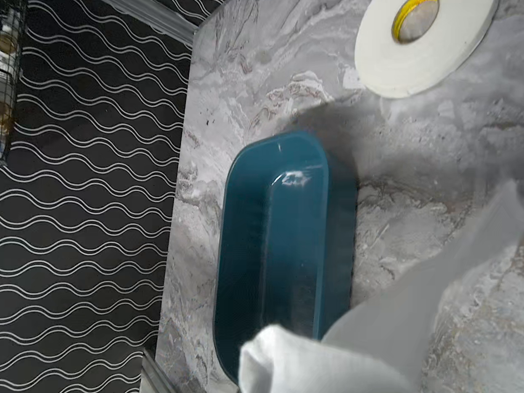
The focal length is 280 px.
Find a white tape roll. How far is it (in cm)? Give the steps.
Pixel: (399, 69)
Edge pixels: (356, 37), (482, 37)
Apparent size = 482 - 356 = 126 px
True size: about 11.7 cm
Depth = focal length * true size / apparent size = 280 * 11.7 / 126 = 26.0 cm
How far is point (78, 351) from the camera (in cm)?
60.0
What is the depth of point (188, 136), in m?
0.619
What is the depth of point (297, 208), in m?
0.344
